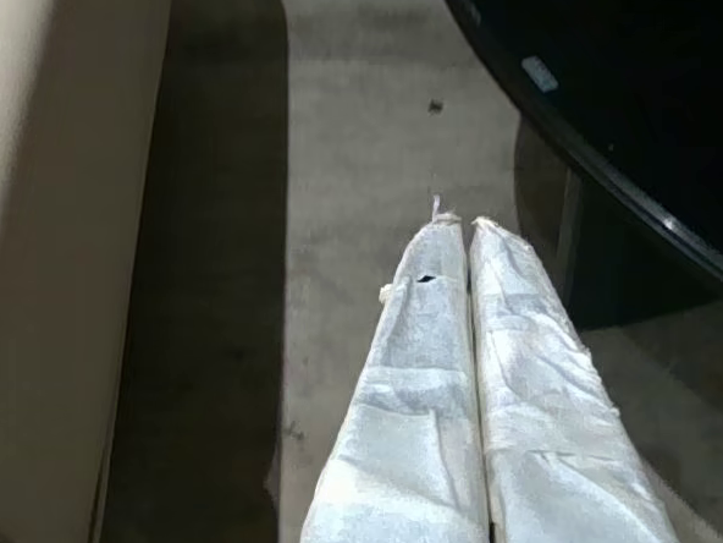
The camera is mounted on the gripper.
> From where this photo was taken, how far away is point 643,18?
approximately 18.3 inches
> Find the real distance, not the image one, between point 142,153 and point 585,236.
approximately 15.4 inches
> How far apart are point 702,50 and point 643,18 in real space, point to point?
approximately 1.6 inches
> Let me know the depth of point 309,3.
approximately 44.6 inches
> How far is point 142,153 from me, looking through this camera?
approximately 27.3 inches
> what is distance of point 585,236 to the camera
approximately 26.8 inches
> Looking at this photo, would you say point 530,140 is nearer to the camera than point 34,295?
nope
